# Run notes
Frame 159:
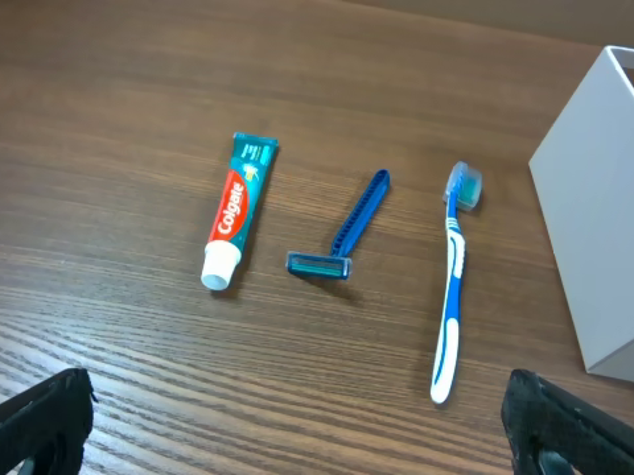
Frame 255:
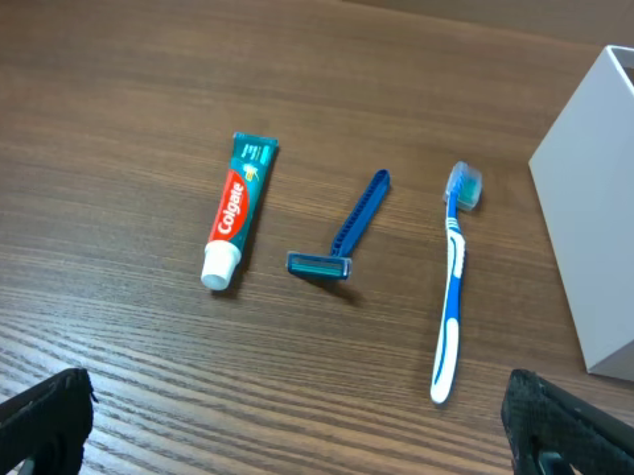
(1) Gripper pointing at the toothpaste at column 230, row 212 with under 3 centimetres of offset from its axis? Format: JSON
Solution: {"value": false}
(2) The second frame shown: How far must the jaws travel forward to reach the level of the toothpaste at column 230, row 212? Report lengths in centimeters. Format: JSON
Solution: {"value_cm": 17.7}
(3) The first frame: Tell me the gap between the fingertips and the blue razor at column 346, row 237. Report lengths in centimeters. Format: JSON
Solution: {"value_cm": 18.9}
